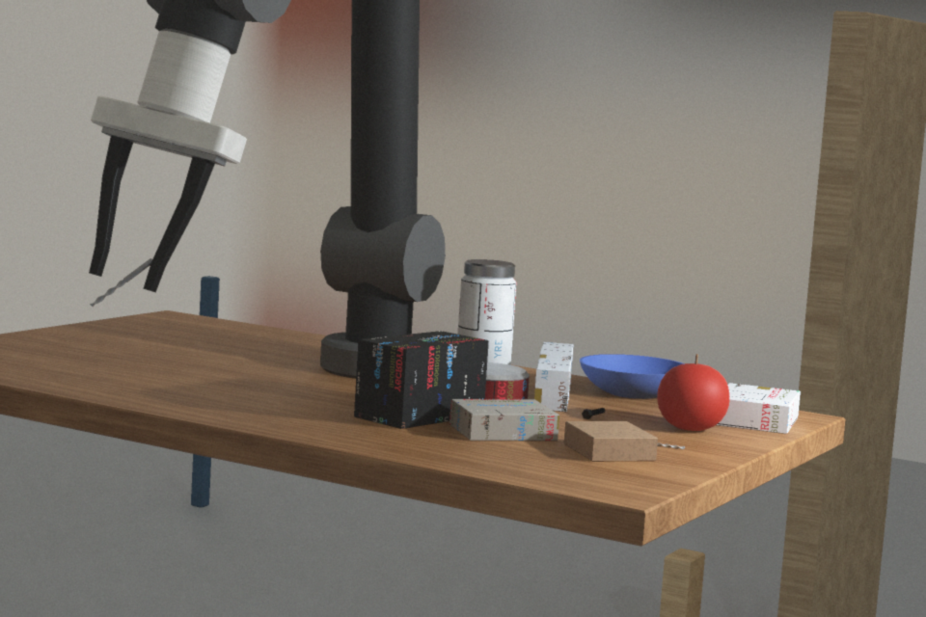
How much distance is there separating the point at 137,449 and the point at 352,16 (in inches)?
154.01

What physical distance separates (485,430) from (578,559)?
10.194 feet

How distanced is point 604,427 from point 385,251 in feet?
1.264

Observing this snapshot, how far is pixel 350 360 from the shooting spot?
193.0 cm

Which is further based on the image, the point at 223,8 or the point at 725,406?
the point at 725,406

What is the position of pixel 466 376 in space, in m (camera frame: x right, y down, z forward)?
(0.003, 0.067, 1.748)

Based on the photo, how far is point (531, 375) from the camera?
2.027m

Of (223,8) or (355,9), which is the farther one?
(355,9)

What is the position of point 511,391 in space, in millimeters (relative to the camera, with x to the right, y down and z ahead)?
(50, 86, 1817)

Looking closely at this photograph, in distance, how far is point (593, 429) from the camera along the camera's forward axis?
64.43 inches

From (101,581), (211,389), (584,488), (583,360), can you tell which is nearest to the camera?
(584,488)

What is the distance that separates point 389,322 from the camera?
1948 millimetres

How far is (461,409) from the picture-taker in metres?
1.685

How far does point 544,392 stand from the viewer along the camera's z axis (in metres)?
1.824

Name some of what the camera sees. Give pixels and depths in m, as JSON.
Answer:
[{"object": "box", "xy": [418, 377], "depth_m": 1.694}]

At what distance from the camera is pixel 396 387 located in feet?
5.537

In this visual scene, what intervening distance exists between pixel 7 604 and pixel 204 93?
2.744 metres

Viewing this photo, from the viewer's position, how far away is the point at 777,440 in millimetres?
1754
